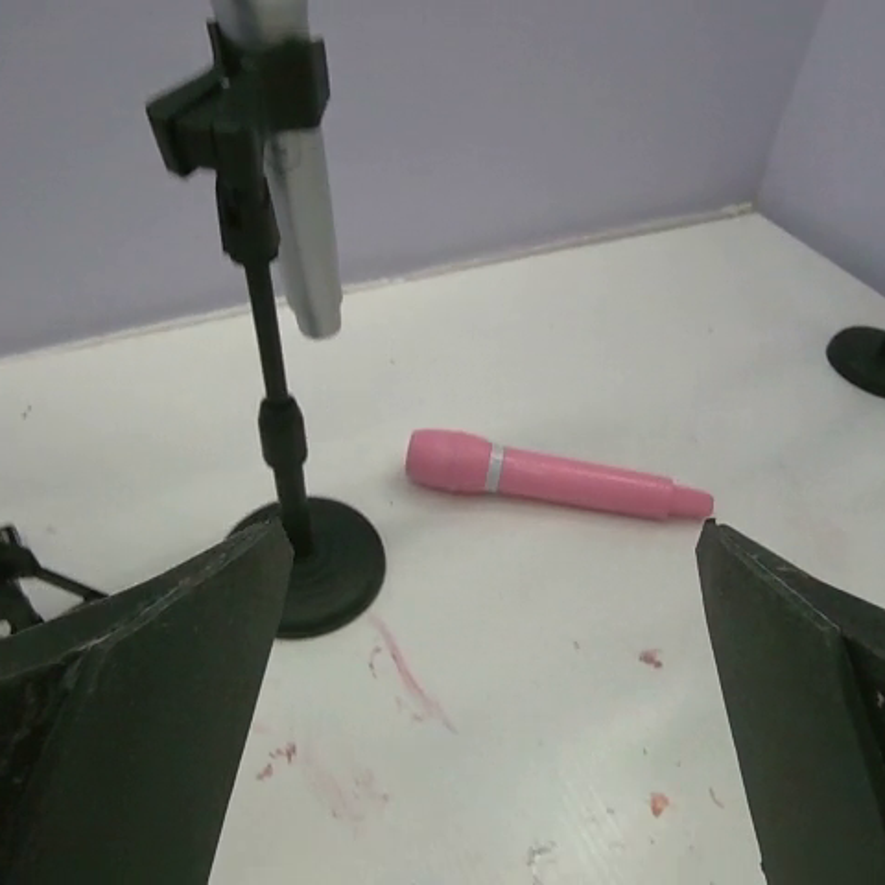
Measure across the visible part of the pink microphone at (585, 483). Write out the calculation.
Physical size ≈ 23.4 cm
Edge pixels: (409, 454), (712, 505)
Size in the image = sqrt((712 - 409)^2 + (505 - 454)^2) = 307 px
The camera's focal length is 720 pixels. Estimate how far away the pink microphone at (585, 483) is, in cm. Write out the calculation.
Depth = focal length * physical size / size in the image = 720 * 23.4 / 307 = 54.9 cm
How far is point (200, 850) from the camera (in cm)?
10.9
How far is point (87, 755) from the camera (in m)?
0.081
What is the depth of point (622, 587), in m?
0.512
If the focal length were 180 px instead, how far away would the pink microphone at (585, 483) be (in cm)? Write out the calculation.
Depth = focal length * physical size / size in the image = 180 * 23.4 / 307 = 13.7 cm
